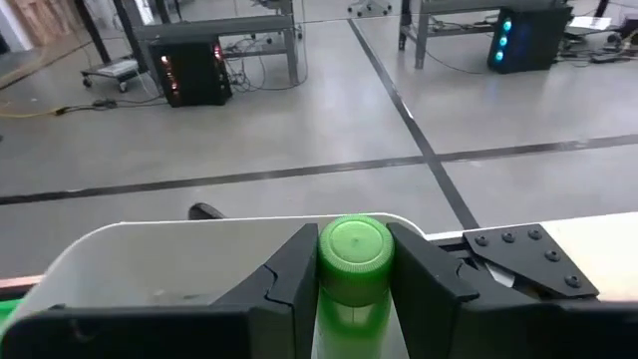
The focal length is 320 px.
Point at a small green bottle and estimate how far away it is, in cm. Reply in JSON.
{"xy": [355, 239], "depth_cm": 9.1}
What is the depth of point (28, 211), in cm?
168.2
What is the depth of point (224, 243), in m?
0.20
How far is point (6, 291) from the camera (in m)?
0.24
